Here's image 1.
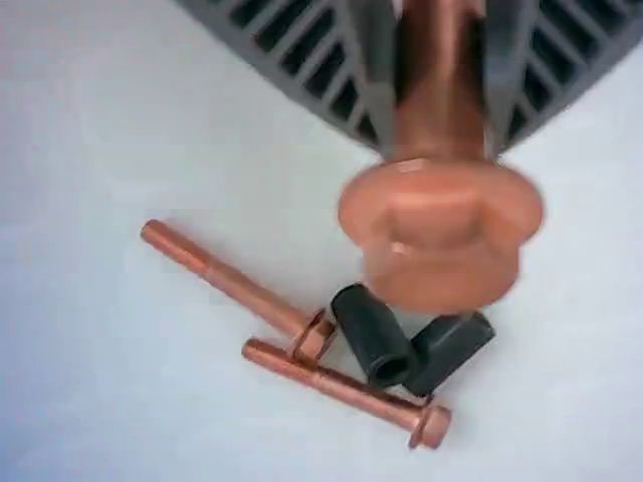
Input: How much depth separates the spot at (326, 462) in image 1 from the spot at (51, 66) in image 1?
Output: about 2.0 inches
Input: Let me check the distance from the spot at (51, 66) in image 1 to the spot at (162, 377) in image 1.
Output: about 10.2 inches
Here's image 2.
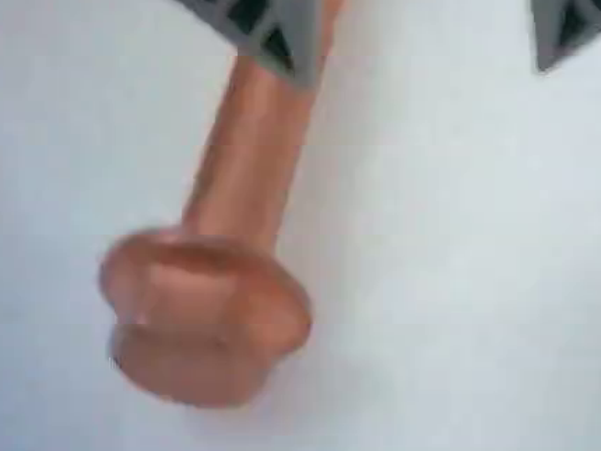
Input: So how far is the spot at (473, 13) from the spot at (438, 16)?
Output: about 0.3 inches
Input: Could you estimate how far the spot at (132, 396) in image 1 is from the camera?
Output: about 11.8 inches
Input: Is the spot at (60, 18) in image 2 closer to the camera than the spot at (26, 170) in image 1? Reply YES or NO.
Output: YES
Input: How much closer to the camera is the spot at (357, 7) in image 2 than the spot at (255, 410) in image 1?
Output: 6.6 inches
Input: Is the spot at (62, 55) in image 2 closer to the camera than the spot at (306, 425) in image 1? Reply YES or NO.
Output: YES
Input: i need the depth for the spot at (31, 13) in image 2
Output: about 5.7 inches
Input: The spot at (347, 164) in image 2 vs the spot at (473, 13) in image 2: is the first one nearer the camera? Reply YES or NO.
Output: NO
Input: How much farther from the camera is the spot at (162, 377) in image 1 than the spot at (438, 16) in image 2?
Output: 6.4 inches
